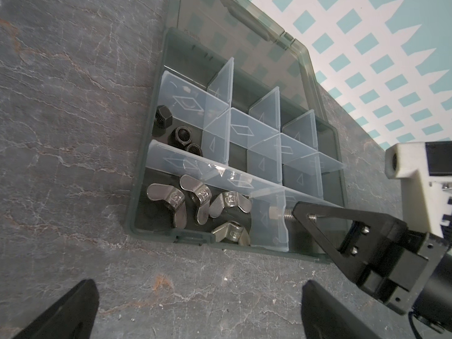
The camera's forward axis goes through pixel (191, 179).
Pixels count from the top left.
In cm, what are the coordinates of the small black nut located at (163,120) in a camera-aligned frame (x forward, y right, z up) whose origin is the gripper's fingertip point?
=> (11.9, -3.4, 10.4)
